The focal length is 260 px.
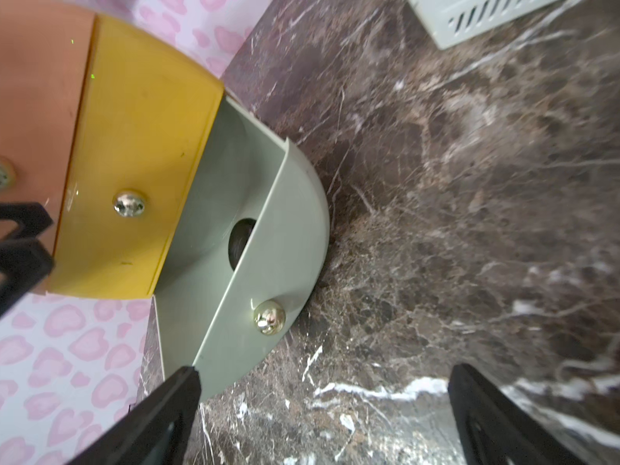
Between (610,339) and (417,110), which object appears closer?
(610,339)

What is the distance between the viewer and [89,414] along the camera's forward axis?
2.132 feet

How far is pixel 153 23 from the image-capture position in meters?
0.527

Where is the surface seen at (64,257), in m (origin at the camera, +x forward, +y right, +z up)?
(0.228, -0.206, -0.019)

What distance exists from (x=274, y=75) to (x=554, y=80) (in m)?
0.329

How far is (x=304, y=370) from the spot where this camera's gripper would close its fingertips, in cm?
14.6

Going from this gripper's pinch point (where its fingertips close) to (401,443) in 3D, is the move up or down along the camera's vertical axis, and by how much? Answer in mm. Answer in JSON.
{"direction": "down", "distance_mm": 68}

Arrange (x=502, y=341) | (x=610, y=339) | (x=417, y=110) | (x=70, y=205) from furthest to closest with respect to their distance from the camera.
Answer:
(x=70, y=205) → (x=417, y=110) → (x=502, y=341) → (x=610, y=339)

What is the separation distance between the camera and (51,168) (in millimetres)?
190

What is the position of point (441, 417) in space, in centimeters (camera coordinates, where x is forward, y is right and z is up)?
(14.0, 7.3, -9.5)

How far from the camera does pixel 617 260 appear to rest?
10.0 centimetres

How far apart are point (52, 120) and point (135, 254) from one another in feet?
0.376

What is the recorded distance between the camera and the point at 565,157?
4.63 inches

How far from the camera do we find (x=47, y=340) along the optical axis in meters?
0.624

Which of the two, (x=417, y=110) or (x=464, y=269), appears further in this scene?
(x=417, y=110)

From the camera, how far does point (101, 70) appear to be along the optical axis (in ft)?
0.572

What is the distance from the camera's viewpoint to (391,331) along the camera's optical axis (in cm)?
17.1

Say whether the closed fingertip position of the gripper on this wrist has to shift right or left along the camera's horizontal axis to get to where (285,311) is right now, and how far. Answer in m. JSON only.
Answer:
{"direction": "left", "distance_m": 0.023}

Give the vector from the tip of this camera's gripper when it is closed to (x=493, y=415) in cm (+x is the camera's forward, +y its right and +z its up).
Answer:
(-2.5, 4.6, 0.4)

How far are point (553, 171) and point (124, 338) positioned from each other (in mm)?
896

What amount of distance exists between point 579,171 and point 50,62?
0.293 meters

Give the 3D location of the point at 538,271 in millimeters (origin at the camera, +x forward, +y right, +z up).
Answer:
(119, 108, -17)

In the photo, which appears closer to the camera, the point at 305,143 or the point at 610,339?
the point at 610,339

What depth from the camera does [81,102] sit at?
17.9cm

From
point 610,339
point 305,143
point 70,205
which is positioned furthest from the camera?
point 305,143

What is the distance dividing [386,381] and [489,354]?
0.066 meters

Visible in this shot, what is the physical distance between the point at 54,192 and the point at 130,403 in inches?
28.65
